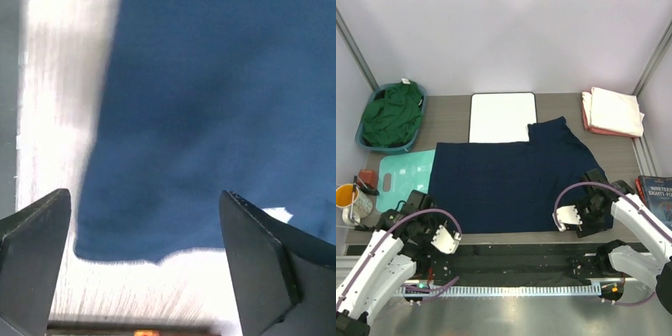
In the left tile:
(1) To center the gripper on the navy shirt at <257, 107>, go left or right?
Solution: Easy: right.
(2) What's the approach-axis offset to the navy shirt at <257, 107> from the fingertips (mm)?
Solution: 63 millimeters along the approach axis.
